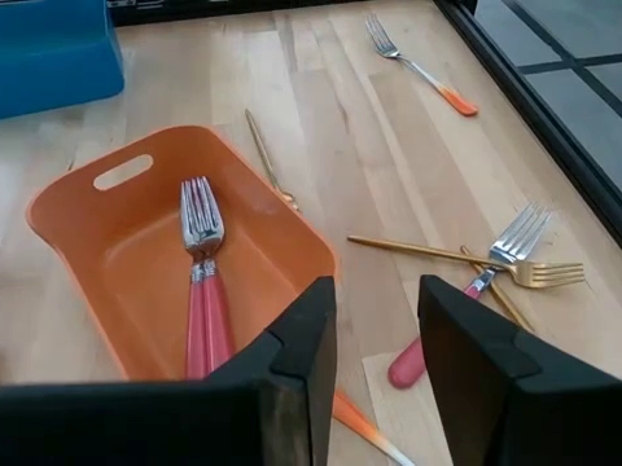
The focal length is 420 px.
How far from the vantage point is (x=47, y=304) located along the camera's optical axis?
0.340m

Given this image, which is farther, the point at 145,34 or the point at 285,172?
the point at 145,34

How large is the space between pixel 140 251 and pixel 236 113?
199mm

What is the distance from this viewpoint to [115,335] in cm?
29.1

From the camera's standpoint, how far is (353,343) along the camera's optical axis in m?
0.309

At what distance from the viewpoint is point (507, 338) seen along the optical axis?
70mm

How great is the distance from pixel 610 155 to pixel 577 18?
121.7cm

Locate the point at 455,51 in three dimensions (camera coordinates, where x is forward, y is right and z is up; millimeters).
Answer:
(545, 190, 239)

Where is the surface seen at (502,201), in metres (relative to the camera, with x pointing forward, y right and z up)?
(0.385, 0.178, 0.030)

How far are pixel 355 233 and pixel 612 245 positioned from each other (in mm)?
222

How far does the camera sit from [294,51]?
0.557 m

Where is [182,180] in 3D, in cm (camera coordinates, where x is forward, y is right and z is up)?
(37.1, -11.1, 4.5)

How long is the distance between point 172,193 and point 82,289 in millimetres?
113

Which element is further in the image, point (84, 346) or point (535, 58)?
point (535, 58)

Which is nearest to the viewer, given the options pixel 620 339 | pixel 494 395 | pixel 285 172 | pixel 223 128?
pixel 494 395

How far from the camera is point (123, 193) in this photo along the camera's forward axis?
0.346 meters

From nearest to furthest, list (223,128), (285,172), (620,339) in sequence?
(620,339) → (285,172) → (223,128)

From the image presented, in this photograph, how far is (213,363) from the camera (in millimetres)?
289

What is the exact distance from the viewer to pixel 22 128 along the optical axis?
1.561 ft

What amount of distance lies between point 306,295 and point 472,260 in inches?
11.15

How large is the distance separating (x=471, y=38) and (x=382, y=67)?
0.135 metres

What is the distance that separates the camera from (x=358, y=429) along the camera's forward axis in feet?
0.885

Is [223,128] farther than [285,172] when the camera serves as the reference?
Yes
